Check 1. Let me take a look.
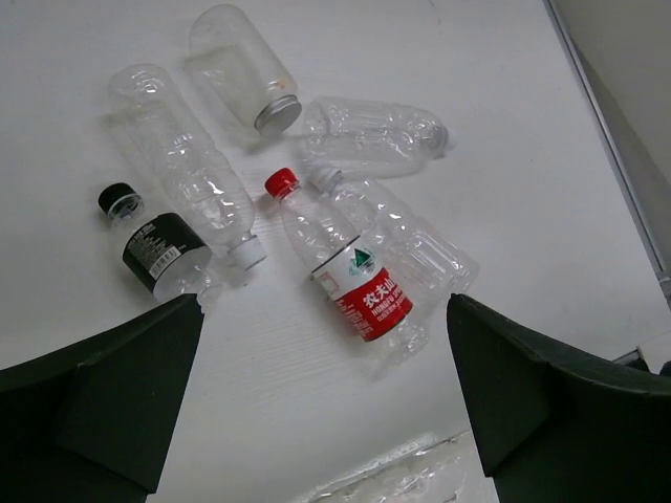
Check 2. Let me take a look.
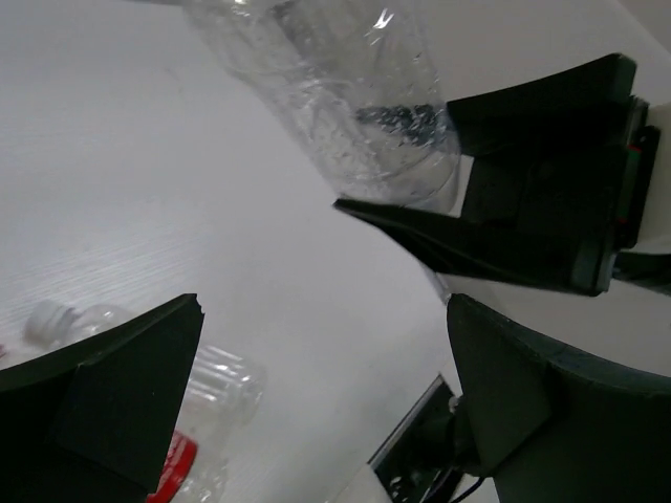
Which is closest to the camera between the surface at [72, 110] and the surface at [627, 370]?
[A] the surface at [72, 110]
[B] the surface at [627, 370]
[B] the surface at [627, 370]
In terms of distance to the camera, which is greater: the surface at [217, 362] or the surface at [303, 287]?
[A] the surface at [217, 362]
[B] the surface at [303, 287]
[B] the surface at [303, 287]
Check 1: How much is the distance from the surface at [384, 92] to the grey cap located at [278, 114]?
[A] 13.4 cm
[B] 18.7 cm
[B] 18.7 cm
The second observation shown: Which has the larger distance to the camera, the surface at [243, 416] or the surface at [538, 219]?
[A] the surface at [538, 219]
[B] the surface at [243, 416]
[B] the surface at [243, 416]
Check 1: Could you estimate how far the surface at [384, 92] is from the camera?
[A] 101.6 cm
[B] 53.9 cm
[B] 53.9 cm
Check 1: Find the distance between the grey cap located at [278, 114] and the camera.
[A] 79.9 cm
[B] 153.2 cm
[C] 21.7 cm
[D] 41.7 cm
[D] 41.7 cm
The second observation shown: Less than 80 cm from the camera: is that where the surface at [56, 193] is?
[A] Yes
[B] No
[A] Yes
